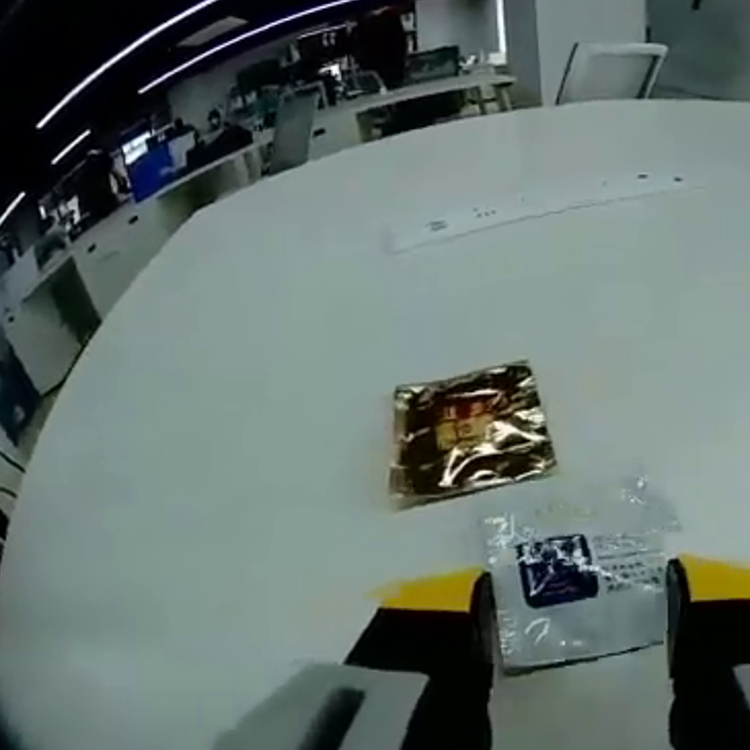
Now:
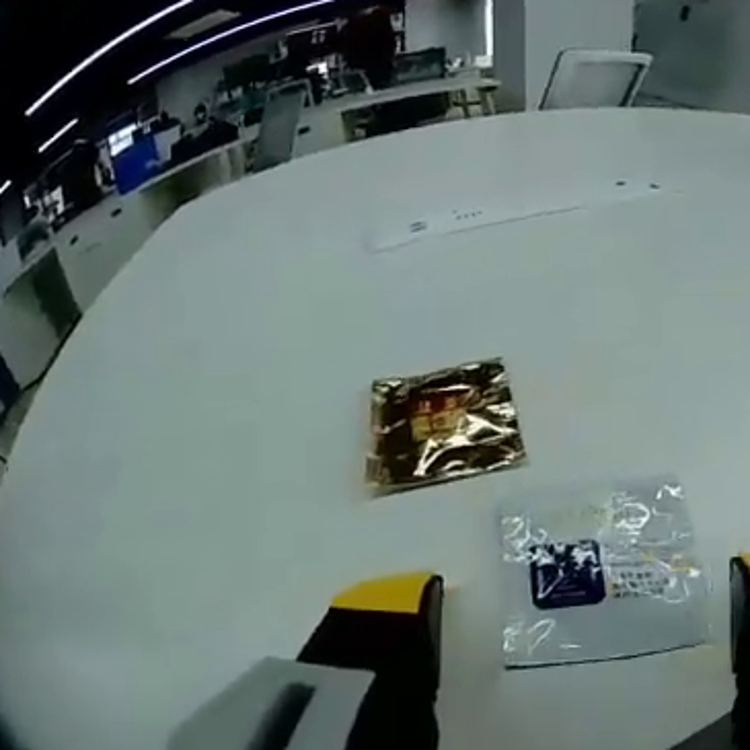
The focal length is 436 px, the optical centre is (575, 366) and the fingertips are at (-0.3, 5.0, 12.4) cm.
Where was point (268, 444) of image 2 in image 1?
[287, 454]
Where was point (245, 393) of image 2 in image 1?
[264, 401]
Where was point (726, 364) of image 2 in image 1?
out of view
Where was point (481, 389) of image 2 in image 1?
[509, 393]
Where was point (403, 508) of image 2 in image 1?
[430, 520]
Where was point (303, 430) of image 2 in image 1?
[323, 439]
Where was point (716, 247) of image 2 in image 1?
[742, 240]
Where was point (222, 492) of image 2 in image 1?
[241, 502]
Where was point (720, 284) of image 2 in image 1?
[748, 279]
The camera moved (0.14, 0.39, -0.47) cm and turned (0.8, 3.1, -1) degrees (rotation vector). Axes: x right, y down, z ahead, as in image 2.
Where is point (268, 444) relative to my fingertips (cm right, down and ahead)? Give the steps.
In image 1: (287, 454)
Lens distortion: too large to triangulate
Depth by eye ≈ 16.3 cm
Right of the camera ≈ -14.3 cm
Down from the camera ≈ 3.6 cm
From the fingertips = (right, down, depth) - fingertips = (-14.3, 3.6, 16.3) - (-0.3, 5.0, 12.4) = (-14.0, -1.4, 3.9) cm
Would closing now pinch that exact spot? no
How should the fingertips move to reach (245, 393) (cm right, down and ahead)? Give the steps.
In image 1: (264, 401)
Lens distortion: too large to triangulate
Depth by eye ≈ 18.7 cm
Right of the camera ≈ -18.0 cm
Down from the camera ≈ 1.5 cm
From the fingertips = (right, down, depth) - fingertips = (-18.0, 1.5, 18.7) - (-0.3, 5.0, 12.4) = (-17.7, -3.5, 6.3) cm
Would closing now pinch that exact spot? no
